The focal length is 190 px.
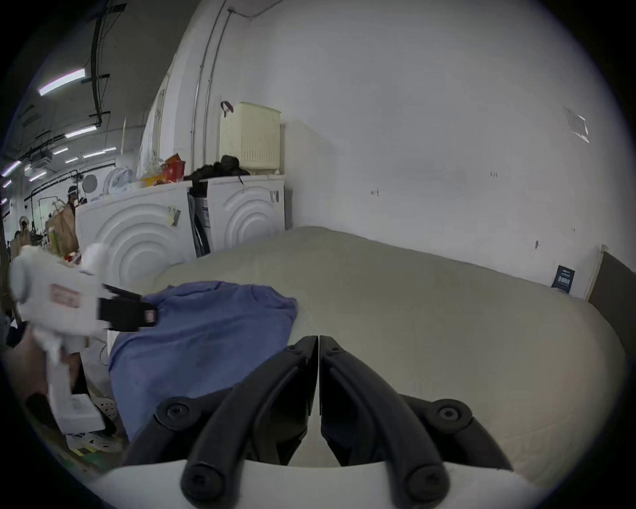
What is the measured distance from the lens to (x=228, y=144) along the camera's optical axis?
97.1 centimetres

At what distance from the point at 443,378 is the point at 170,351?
511mm

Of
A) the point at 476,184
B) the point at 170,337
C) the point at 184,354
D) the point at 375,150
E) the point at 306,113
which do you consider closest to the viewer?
the point at 184,354

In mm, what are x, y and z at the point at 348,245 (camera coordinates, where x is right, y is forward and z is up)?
(150, 923, 47)

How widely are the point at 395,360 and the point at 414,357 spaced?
41 millimetres

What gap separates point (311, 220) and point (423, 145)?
868mm

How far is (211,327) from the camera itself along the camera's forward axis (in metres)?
0.346

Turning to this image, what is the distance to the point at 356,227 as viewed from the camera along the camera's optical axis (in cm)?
113.2

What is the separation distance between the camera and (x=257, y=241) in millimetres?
922

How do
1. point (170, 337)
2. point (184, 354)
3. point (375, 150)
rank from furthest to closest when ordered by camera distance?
point (375, 150)
point (170, 337)
point (184, 354)

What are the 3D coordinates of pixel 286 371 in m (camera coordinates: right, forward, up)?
(-0.013, 0.069, -0.049)

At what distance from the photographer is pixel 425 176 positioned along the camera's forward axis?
813 millimetres

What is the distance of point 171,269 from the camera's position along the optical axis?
59.3 cm

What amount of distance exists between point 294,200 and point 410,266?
96.0cm

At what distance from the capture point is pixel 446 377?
0.235 m

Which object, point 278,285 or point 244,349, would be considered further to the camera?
point 278,285

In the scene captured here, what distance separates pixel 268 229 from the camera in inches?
46.38

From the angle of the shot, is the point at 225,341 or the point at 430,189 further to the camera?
the point at 430,189

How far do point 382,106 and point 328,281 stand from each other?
0.990 meters

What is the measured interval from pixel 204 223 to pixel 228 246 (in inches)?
7.14

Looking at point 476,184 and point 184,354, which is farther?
point 476,184

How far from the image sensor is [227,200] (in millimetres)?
880

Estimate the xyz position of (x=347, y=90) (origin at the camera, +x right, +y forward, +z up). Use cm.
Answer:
(18.4, 85.7, 101.1)
